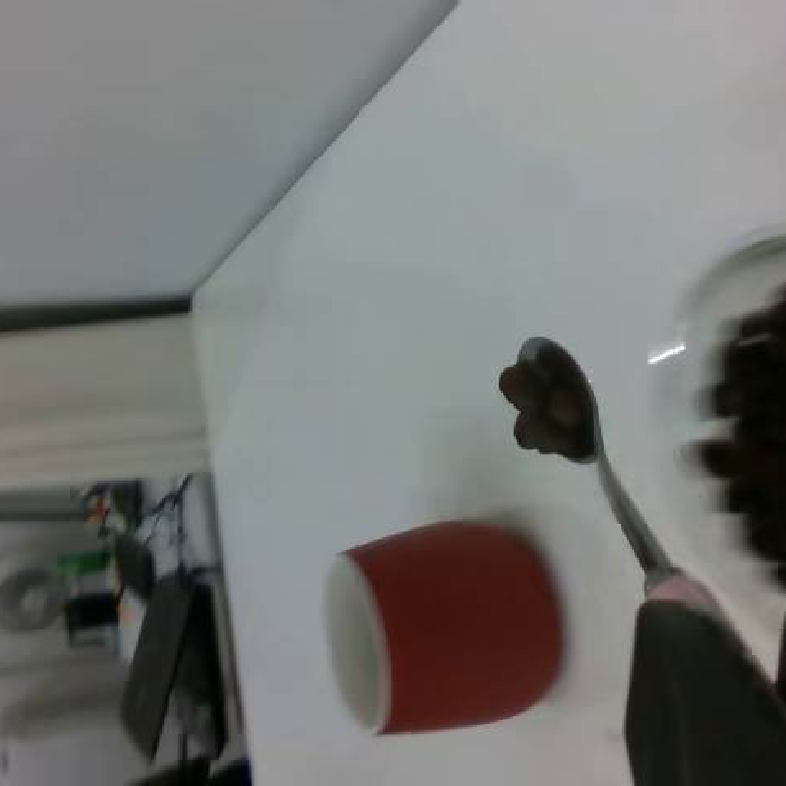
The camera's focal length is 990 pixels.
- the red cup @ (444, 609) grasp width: 10.5 cm
